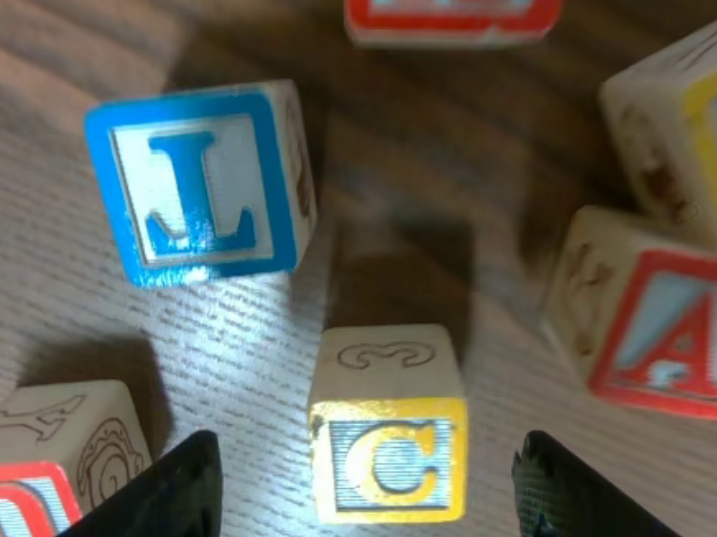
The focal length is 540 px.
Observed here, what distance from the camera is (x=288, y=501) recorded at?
145 millimetres

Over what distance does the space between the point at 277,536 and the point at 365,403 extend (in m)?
0.08

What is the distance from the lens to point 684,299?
8.9 centimetres

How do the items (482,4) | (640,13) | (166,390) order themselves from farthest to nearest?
(166,390)
(640,13)
(482,4)

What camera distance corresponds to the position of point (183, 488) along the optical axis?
0.08 metres

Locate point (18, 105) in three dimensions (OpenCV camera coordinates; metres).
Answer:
(-0.070, -0.034, 0.110)

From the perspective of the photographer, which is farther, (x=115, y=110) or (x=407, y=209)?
(x=407, y=209)

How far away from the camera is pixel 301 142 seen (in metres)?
0.10

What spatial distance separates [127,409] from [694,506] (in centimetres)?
15.2

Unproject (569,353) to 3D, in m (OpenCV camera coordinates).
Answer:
(0.042, 0.017, 0.105)

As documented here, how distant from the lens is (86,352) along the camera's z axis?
0.427ft

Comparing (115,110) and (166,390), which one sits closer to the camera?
(115,110)

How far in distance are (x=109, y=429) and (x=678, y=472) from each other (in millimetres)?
144

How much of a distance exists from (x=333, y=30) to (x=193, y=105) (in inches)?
1.51

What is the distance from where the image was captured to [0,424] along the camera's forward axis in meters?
0.12

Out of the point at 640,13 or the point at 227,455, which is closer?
the point at 640,13

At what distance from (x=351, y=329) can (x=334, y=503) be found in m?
0.04

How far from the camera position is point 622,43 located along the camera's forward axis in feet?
0.34

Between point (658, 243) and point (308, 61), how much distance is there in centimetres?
7.3

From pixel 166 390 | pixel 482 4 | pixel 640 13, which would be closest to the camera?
pixel 482 4

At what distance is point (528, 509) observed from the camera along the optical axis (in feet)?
0.29

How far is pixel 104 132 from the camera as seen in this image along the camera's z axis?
0.08 m

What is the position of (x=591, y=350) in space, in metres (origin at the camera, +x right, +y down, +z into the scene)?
(0.042, 0.015, 0.096)
